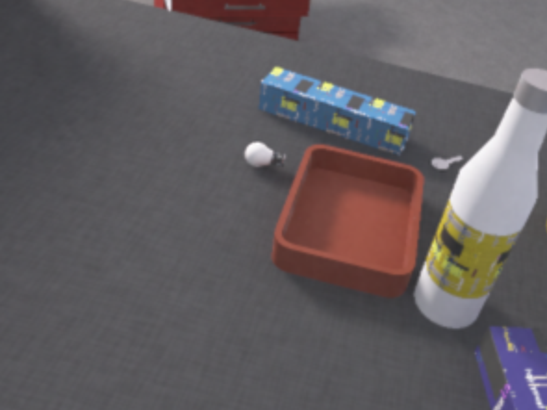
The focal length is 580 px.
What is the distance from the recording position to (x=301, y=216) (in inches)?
22.91

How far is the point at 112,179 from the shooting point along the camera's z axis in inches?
23.71

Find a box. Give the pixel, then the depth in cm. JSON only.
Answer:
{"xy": [336, 110], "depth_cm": 67.5}

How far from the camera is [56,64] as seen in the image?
75.1 centimetres

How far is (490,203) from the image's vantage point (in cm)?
40.6
